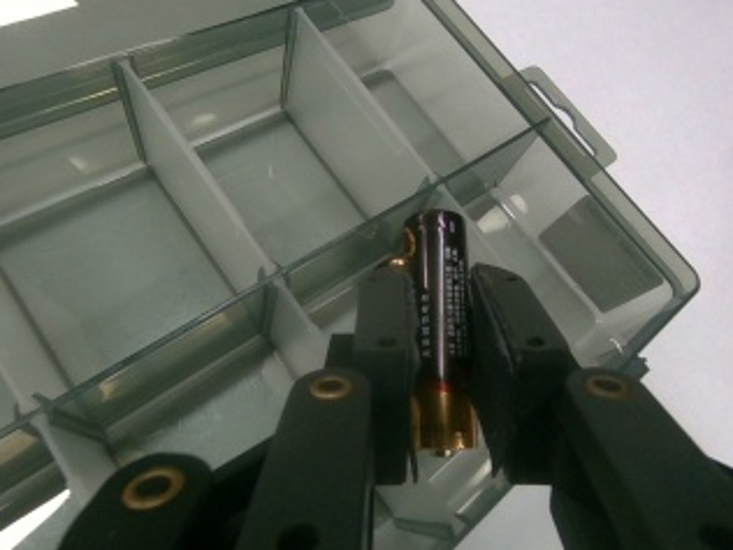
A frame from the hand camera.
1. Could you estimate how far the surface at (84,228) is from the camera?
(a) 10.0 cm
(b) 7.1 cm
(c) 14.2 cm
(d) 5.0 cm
(c) 14.2 cm
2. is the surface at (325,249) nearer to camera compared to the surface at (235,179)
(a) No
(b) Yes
(b) Yes
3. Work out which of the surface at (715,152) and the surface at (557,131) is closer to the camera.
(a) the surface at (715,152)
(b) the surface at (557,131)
(b) the surface at (557,131)
